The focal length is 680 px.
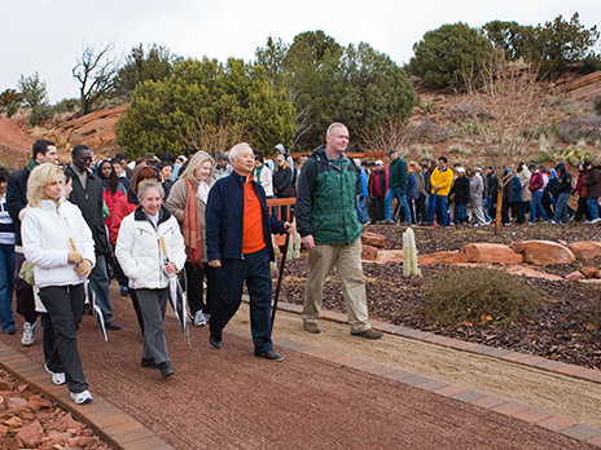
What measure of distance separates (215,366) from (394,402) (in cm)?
173

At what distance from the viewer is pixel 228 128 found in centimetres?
2917

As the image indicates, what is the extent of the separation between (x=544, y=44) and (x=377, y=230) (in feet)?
121

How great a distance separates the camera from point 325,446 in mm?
4170

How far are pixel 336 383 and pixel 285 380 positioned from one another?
1.37ft

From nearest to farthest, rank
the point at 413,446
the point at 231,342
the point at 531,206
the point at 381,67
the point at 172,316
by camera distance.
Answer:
1. the point at 413,446
2. the point at 231,342
3. the point at 172,316
4. the point at 531,206
5. the point at 381,67

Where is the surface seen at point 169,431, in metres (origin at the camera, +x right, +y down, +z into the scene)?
(-0.87, 1.37, 4.47)

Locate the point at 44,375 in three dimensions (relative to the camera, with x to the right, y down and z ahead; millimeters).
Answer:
(-2202, 1299, 5775)

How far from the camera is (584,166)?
18272 mm

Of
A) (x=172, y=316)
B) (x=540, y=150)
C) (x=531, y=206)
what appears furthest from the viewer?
(x=540, y=150)

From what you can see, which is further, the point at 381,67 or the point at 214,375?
the point at 381,67

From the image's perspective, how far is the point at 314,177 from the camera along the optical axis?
6819 millimetres

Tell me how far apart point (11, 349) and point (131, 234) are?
2092mm

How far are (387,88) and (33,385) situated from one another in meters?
35.2

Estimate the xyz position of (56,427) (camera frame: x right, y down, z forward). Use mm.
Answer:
(-1725, 1432, 4741)

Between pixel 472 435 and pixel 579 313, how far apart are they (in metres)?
3.51

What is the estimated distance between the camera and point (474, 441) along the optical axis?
13.7 ft

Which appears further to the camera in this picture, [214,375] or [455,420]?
[214,375]

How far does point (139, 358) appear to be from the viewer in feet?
20.5

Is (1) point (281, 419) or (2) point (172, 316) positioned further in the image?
(2) point (172, 316)

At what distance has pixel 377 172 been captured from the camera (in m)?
18.0

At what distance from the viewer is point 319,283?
7.01 m

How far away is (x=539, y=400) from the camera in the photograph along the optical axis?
16.4ft
